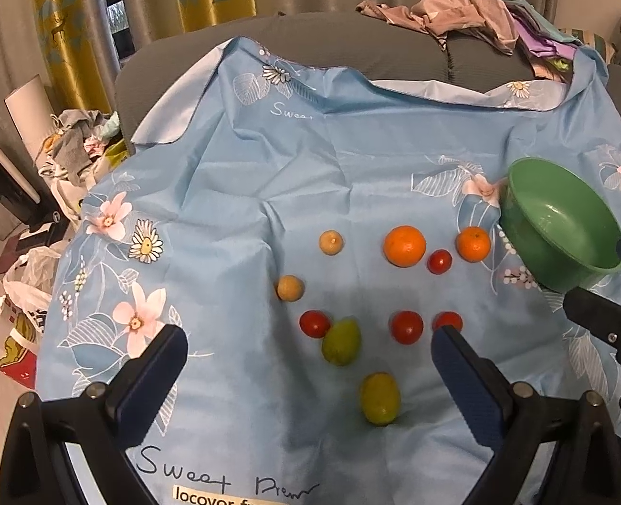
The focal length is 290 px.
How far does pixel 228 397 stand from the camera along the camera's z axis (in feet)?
0.767

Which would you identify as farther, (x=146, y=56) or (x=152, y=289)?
(x=146, y=56)

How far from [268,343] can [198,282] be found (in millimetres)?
123

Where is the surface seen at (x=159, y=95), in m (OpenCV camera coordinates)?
(-0.317, -0.324, 0.486)

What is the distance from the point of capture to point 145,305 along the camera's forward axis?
0.294m

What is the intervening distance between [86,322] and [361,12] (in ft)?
2.736

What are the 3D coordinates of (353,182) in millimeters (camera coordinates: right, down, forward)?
(55, -89, 361)

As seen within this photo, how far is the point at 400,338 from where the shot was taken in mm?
250

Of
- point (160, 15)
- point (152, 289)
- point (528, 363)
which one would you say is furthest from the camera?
point (160, 15)

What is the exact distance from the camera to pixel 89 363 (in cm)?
24.3

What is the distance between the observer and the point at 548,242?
0.226 m

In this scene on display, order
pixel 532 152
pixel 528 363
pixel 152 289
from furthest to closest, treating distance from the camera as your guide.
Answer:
pixel 532 152 > pixel 152 289 > pixel 528 363

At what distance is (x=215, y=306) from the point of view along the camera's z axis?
29.2 cm

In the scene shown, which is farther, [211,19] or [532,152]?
[211,19]

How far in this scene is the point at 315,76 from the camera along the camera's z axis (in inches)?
18.77

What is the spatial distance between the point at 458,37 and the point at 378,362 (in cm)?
72.0

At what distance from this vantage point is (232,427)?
216mm

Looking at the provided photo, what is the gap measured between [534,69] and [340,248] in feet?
2.495

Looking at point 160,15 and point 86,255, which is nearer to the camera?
point 86,255

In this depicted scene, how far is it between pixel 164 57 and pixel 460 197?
2.090ft

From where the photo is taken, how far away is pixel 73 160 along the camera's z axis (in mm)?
459

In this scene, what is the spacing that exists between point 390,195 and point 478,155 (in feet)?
0.753

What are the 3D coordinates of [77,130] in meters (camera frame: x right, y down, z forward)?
(-0.535, -0.274, 0.464)
